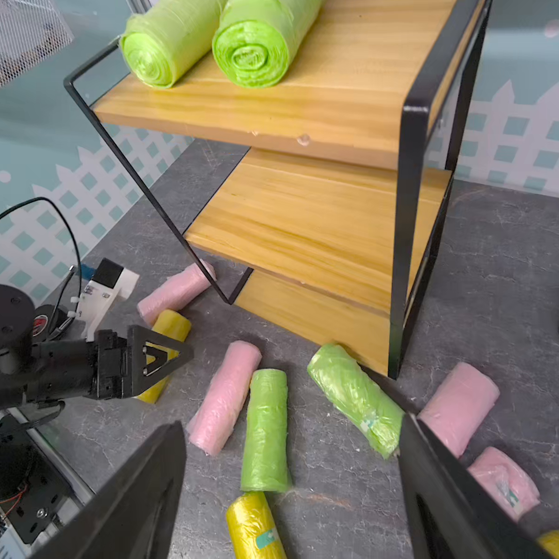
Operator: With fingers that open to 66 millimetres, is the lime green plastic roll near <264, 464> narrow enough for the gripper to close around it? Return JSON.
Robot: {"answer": true}
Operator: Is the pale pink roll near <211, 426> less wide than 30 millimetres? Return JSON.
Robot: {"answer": false}
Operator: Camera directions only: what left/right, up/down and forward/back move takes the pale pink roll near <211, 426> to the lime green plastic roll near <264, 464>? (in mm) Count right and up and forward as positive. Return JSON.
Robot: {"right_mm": 71, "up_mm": -26, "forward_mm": -36}
